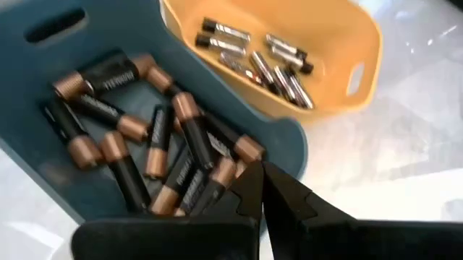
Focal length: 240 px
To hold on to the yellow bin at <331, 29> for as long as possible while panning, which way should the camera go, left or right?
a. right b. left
a
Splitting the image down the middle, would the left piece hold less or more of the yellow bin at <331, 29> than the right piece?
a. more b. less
b
